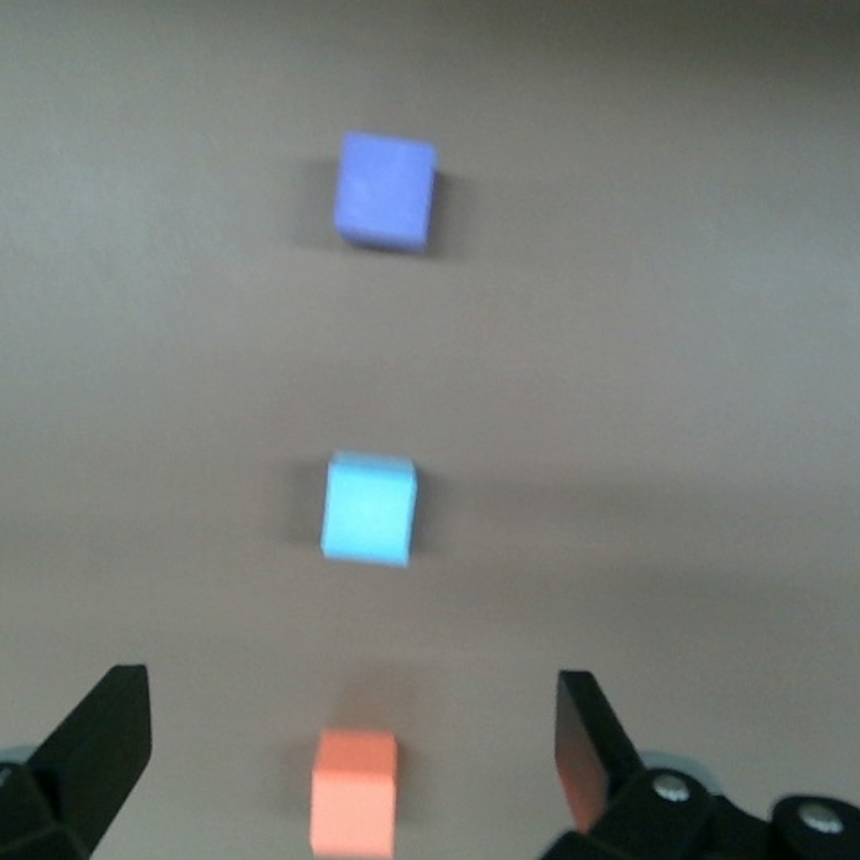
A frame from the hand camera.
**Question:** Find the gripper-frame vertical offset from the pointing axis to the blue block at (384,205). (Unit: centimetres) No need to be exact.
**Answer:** 17 cm up.

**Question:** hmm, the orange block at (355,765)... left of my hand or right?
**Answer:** Left.

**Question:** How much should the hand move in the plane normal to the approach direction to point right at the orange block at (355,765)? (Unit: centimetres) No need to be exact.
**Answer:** 2 cm to the left, 24 cm down.

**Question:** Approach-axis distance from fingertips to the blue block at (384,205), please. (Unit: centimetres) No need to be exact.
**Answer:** 31 cm.

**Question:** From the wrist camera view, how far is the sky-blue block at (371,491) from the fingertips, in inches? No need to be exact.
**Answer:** 13 in.

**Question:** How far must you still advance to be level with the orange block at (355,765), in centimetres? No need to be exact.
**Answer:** 34 cm.

